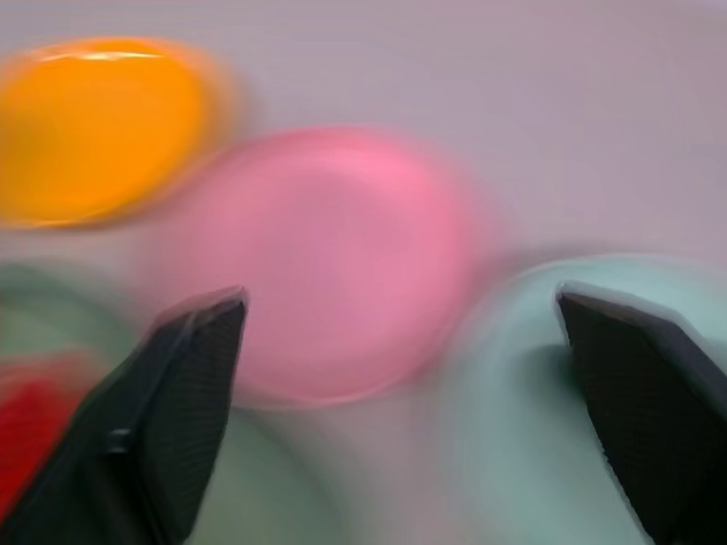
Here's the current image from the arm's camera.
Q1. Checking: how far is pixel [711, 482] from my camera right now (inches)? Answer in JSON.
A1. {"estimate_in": 2.4}

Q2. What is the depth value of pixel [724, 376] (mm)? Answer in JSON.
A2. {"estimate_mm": 65}

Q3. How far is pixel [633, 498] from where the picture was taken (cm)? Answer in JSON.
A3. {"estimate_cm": 7.6}

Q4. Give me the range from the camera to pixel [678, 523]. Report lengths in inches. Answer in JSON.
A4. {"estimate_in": 2.6}

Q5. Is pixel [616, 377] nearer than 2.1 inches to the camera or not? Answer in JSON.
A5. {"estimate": false}

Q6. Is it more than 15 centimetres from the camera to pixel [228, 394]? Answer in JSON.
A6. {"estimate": false}

